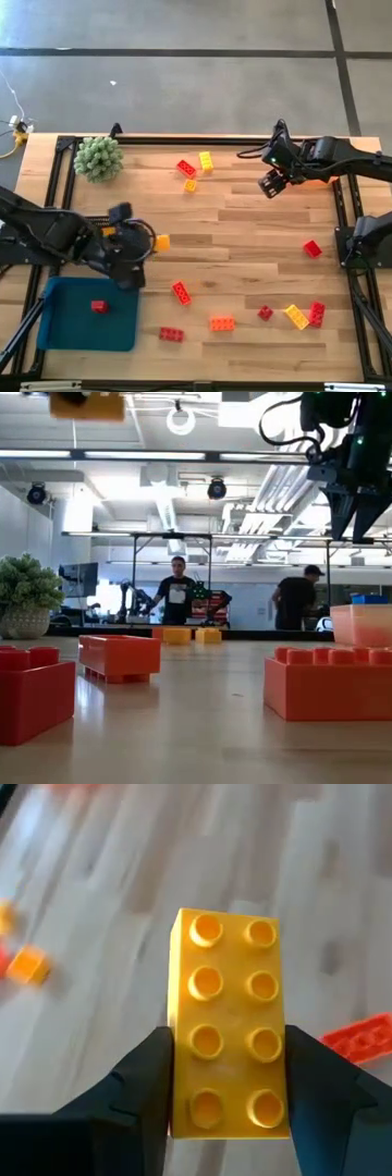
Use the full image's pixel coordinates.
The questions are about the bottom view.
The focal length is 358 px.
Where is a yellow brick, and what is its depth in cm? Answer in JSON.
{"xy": [229, 1025], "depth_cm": 9.6}
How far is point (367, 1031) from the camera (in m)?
0.295
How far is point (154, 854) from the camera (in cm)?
43.3
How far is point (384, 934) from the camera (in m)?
0.341
